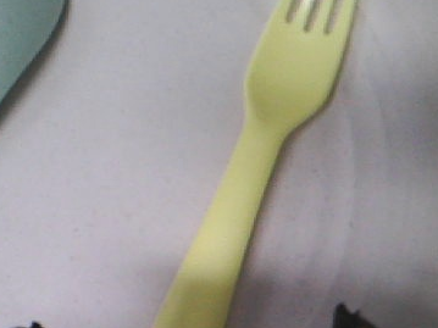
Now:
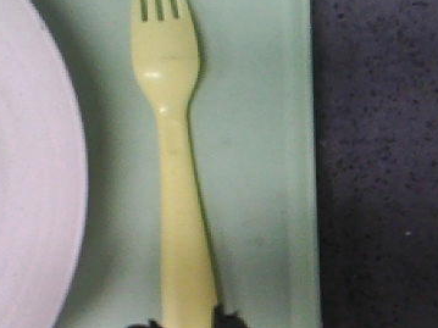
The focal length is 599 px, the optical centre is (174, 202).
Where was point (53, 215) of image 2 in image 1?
[401, 234]
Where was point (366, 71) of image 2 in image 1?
out of view
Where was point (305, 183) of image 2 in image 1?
out of view
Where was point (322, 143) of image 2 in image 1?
out of view
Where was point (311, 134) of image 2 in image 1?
out of view
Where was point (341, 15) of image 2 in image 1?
out of view
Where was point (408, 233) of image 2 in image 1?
out of view
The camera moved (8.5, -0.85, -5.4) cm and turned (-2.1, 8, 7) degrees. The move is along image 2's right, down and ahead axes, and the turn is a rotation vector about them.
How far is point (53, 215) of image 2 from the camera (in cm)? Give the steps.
Same point in image 1: (401, 234)
Lens distortion: small
With the camera's turn undone = (401, 234) rotated by (2.1, -8, -7) degrees = (310, 189)
Disparity in x = 310 - 53 = 257 px
Pixels from centre = 310 - 174 = 136 px
Depth = (focal length × move right - pixels from centre × move ahead) / disparity = (599 × 8.5 - 136 × (-5.4)) / 257 = (5091.5 - (-734.4)) / 257 = 5825.9 / 257 = 22.7 cm
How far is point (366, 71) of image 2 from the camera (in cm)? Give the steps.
Same point in image 1: out of view, so can't triangulate
Estimated depth ≈ 23.8 cm
